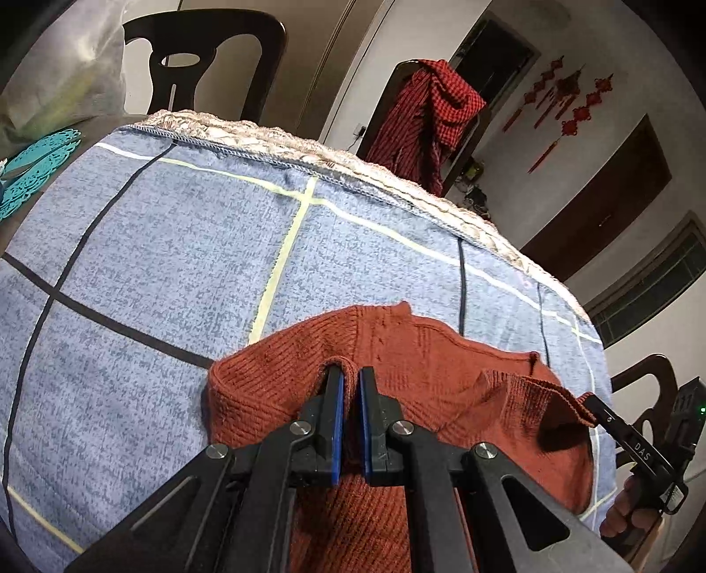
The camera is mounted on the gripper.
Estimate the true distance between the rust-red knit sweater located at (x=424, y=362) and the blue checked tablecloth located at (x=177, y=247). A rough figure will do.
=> Somewhere around 8 in.
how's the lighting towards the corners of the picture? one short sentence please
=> the corners look darker than the middle, with some going nearly black.
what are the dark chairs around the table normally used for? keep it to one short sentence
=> they're normally used for sitting on.
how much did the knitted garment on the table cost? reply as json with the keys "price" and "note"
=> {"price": null, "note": "can't tell the price from a photo"}
